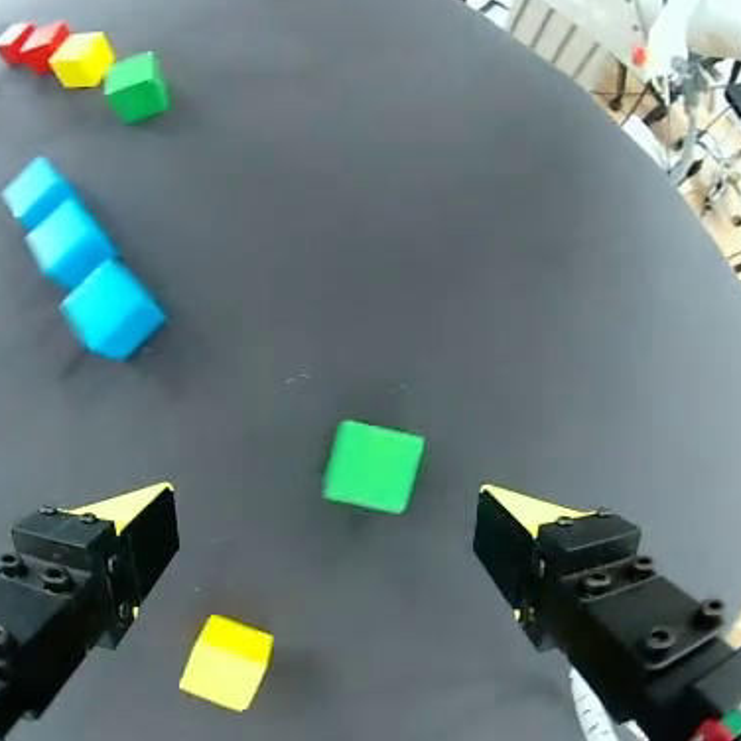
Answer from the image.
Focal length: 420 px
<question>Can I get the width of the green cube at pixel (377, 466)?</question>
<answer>Roughly 34 mm.</answer>
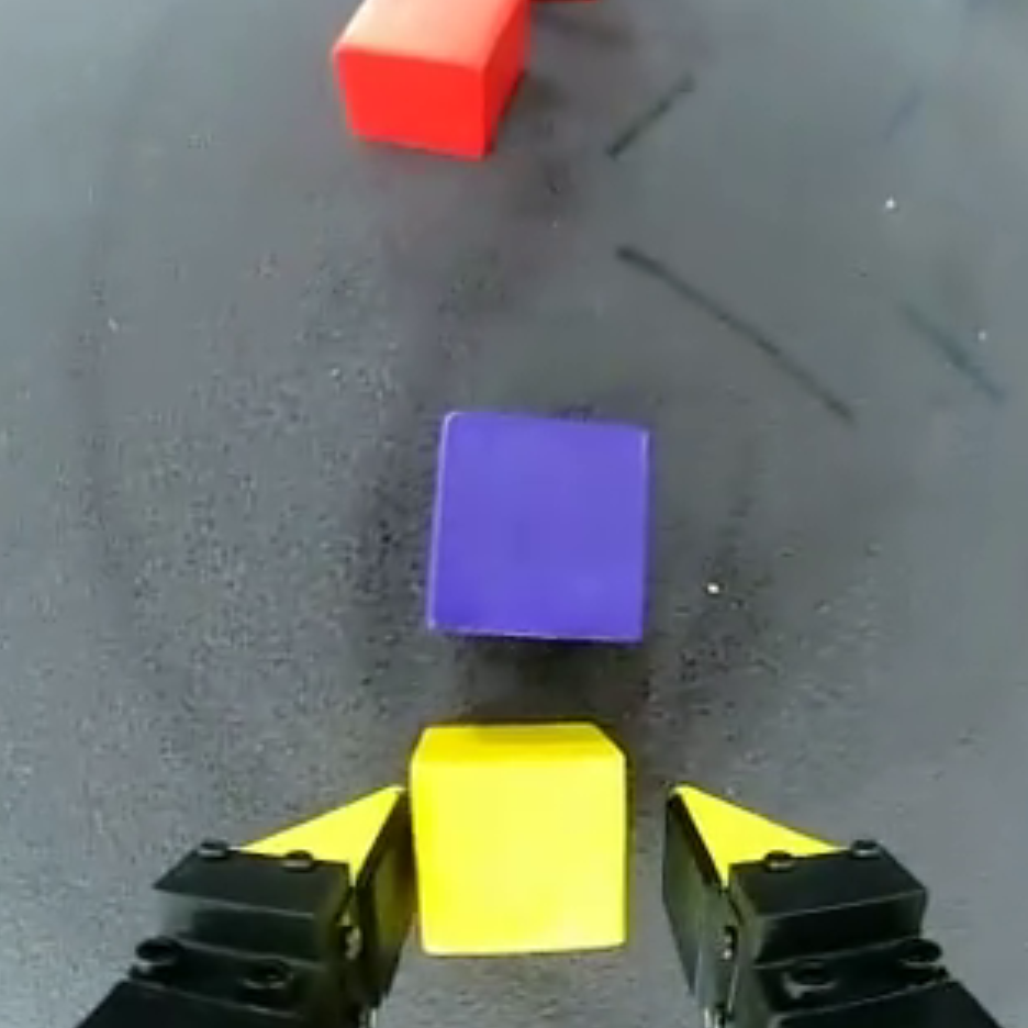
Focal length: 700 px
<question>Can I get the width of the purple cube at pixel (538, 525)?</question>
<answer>Roughly 29 mm.</answer>
